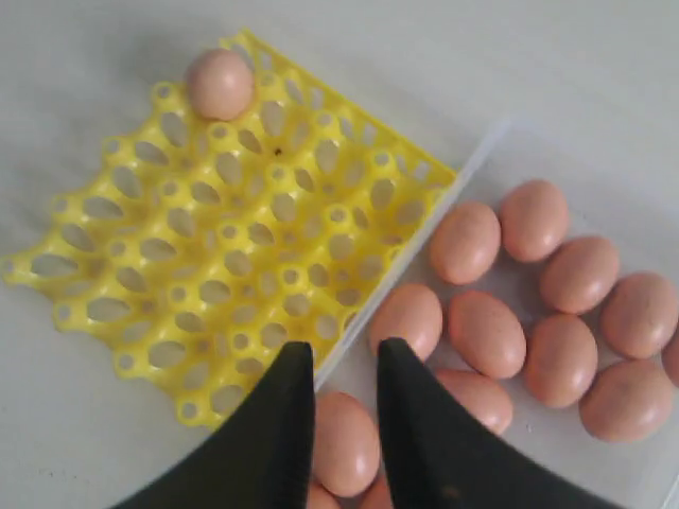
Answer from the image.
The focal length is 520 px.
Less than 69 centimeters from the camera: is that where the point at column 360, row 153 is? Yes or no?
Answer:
yes
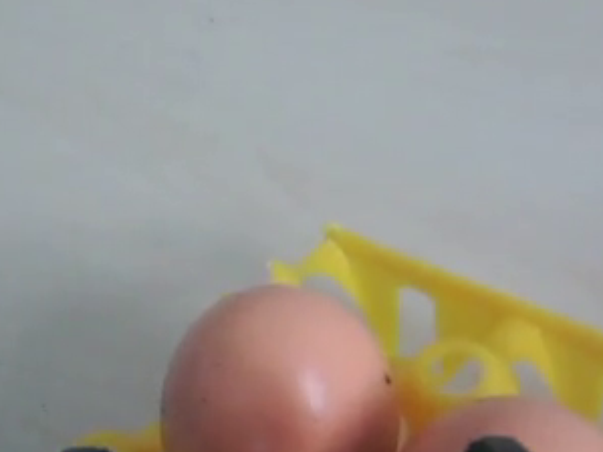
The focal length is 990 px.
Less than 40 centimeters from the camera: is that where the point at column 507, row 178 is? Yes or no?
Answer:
yes
